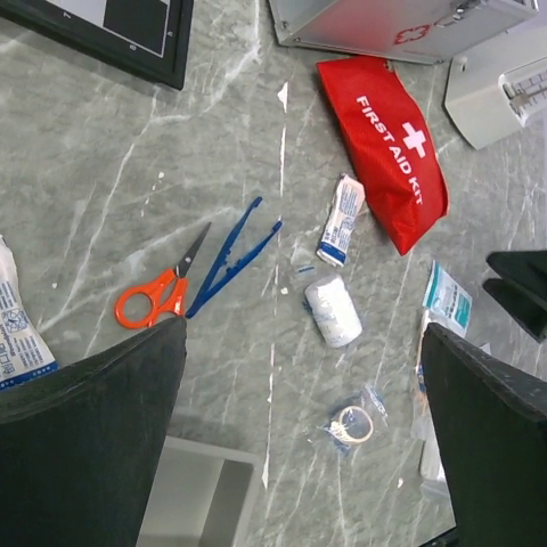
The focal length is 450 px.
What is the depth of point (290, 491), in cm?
35.2
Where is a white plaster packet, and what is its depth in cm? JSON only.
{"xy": [348, 202], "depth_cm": 40.6}
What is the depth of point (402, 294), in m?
0.470
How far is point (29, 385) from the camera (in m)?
0.088
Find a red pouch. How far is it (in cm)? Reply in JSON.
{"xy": [391, 148], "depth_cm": 40.3}
